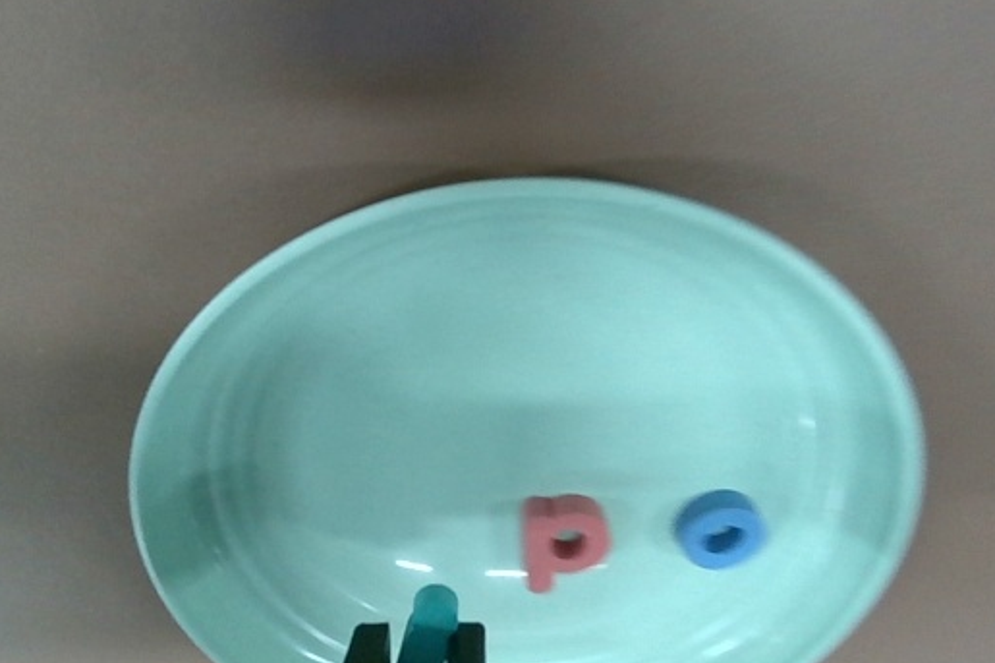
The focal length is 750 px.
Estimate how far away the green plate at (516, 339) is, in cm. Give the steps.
Real size ≈ 18.7 cm
Opposite edges: (142, 406), (919, 502)
Size in pixels = √((919 − 142)² + (502 − 406)²) = 783 px
Depth = focal length × real size ÷ size in pixels = 750 × 18.7 ÷ 783 = 17.9 cm
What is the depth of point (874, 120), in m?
0.161
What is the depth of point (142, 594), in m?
0.241
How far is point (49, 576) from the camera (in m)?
0.237
